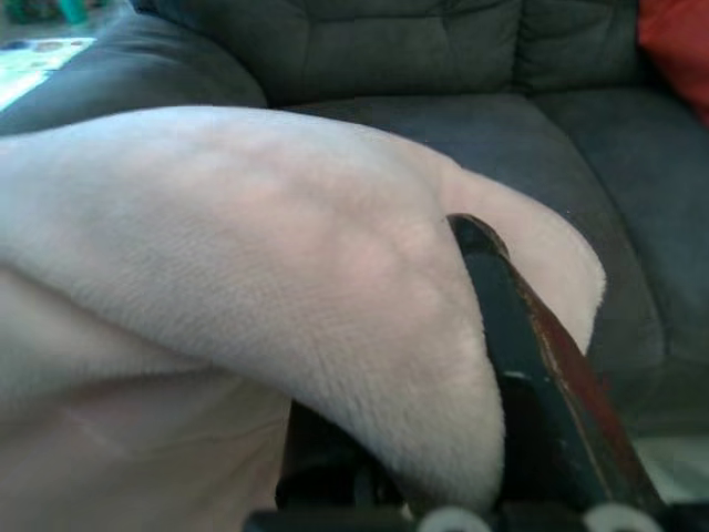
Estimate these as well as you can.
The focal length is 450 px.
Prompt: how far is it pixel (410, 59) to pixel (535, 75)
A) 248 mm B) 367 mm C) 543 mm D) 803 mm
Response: A

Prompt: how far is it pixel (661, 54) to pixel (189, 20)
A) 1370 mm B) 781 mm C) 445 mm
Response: B

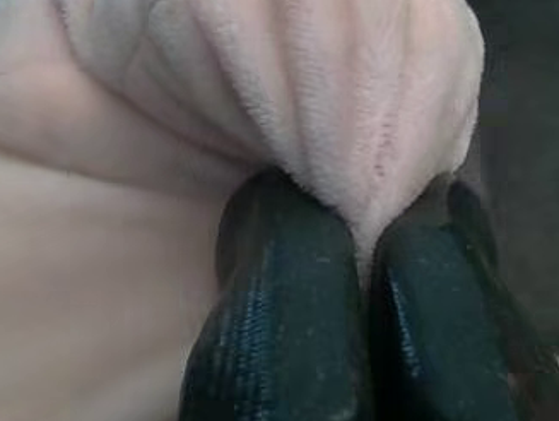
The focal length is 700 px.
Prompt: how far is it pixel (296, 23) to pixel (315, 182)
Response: 19 mm

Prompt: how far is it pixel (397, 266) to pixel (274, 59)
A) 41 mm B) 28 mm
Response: B

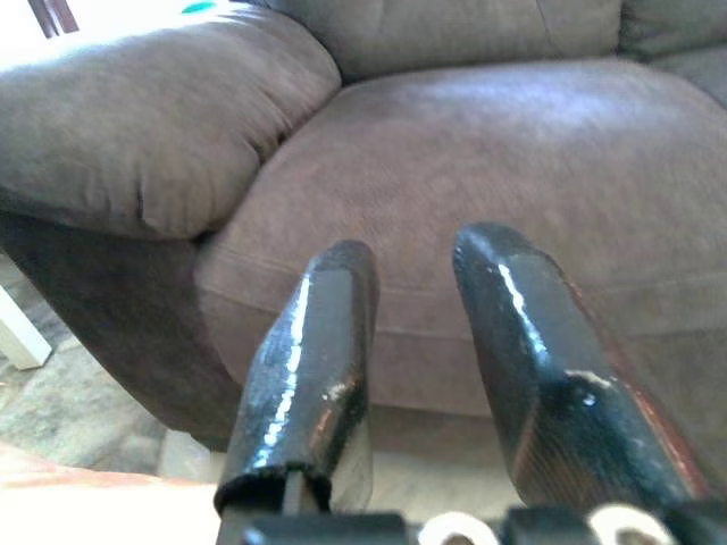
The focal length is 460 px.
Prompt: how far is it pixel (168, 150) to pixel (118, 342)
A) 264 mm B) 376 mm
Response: A

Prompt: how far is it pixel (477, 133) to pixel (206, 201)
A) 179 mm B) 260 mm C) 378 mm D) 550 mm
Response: B

